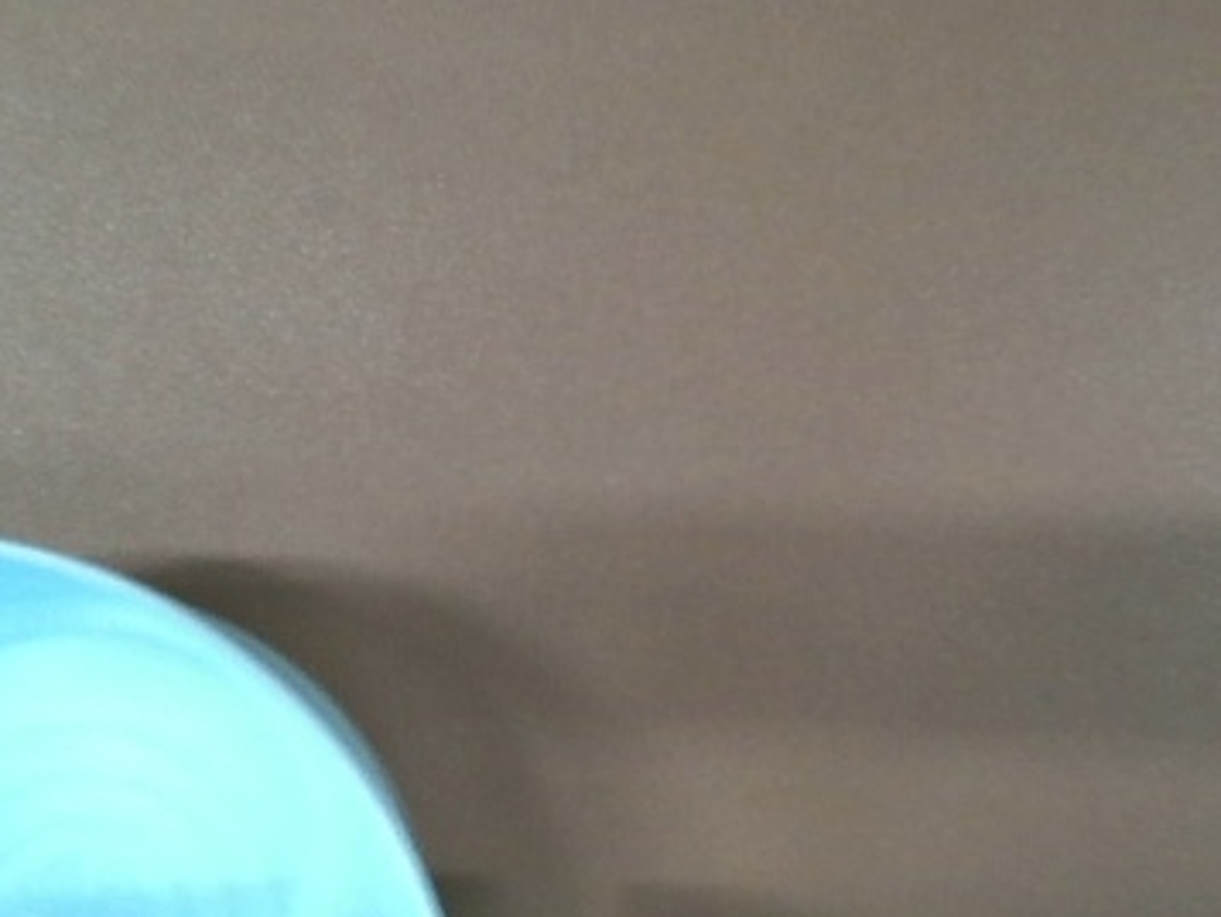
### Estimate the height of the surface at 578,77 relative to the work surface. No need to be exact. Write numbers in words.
Zero millimetres.

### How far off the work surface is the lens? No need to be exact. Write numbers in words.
One hundred eighty-one millimetres.

